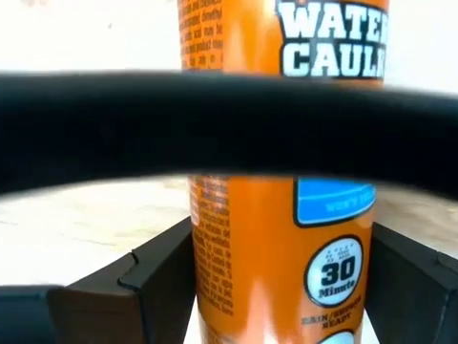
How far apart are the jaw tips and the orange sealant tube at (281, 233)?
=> 45 millimetres
